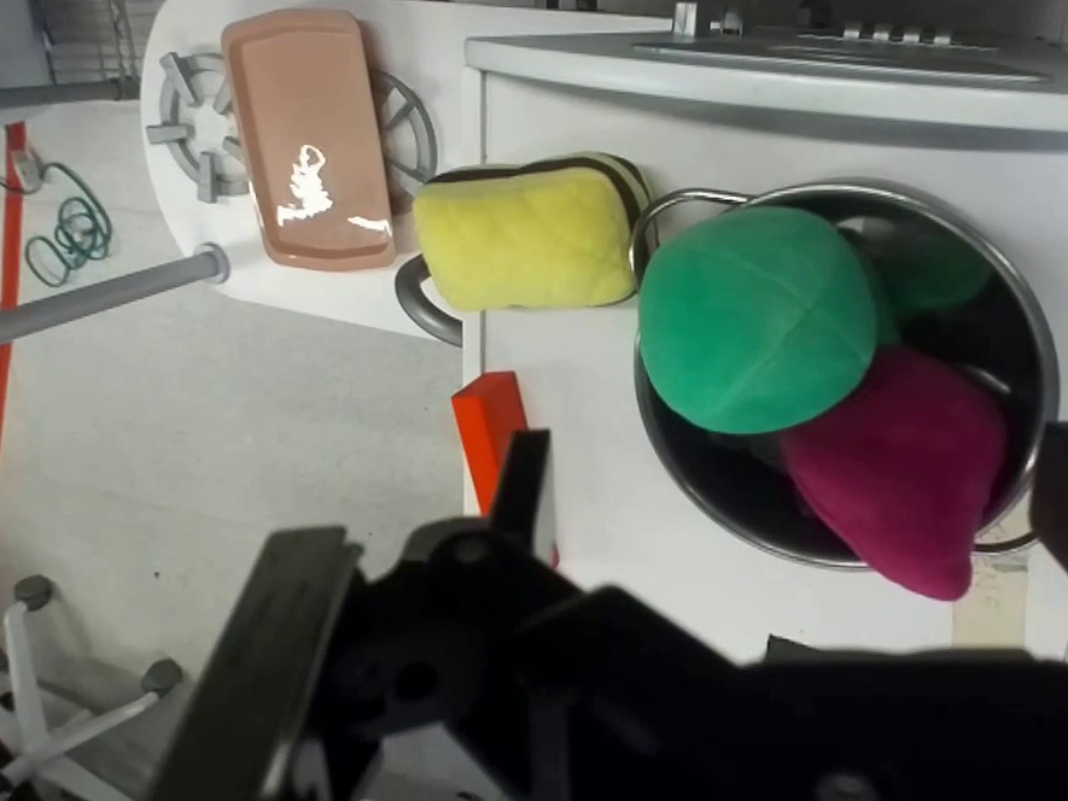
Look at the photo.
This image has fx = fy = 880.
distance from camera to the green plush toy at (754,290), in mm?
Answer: About 215 millimeters.
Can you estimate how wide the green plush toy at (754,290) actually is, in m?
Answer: About 0.060 meters.
